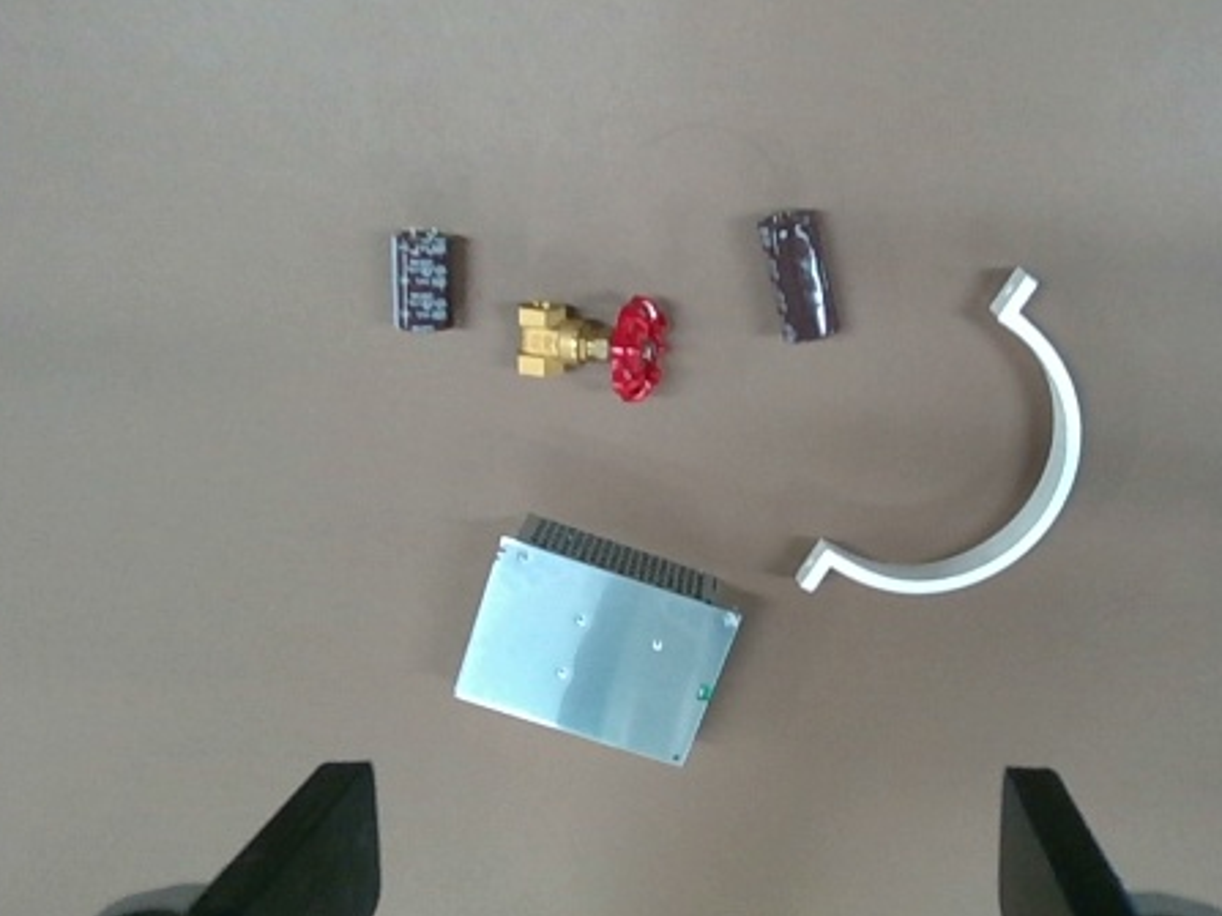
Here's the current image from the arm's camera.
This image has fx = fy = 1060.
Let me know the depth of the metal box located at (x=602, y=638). Its depth is about 21.8 inches.
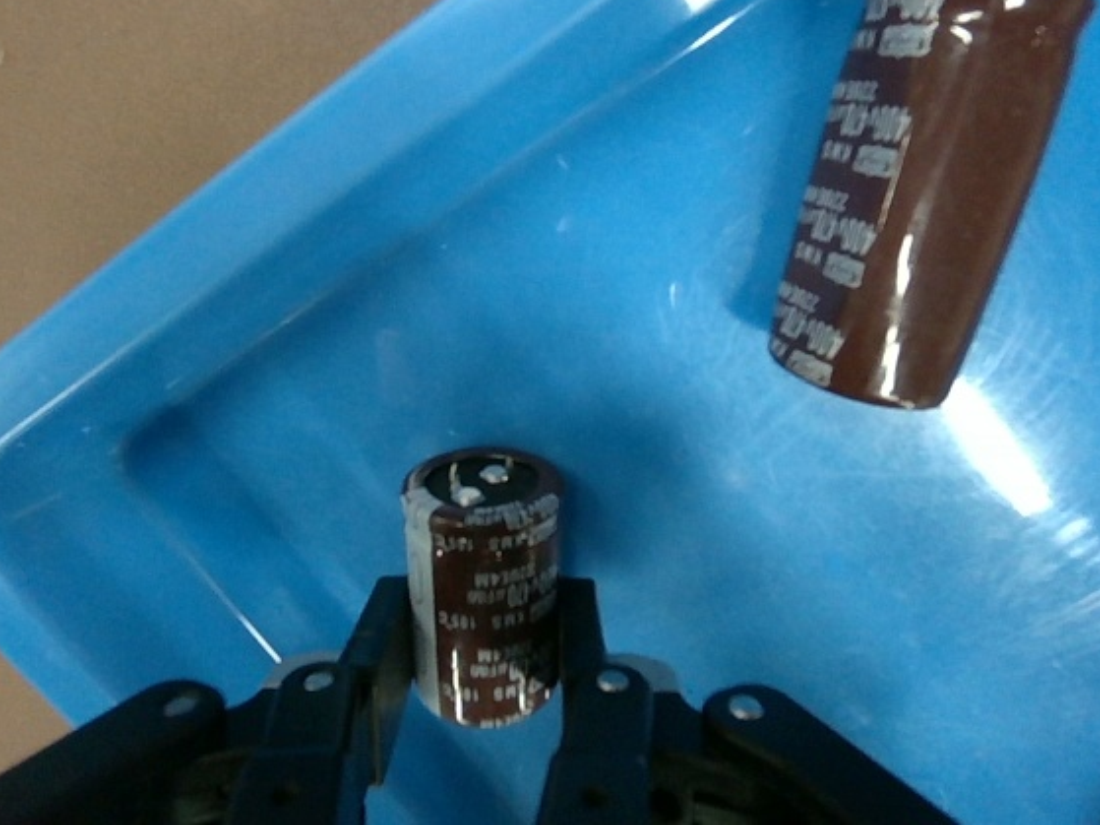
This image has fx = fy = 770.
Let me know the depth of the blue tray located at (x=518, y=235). Its depth is about 5.6 inches.
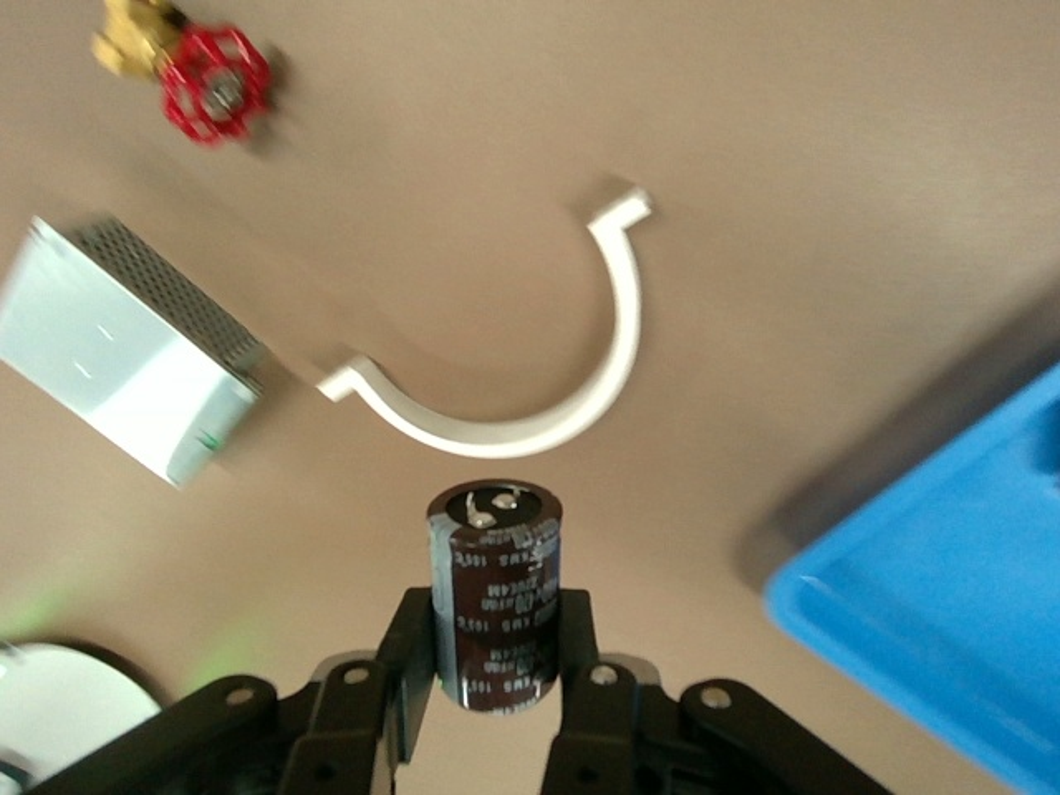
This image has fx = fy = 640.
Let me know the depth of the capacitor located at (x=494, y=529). Its depth is about 5.1 inches.
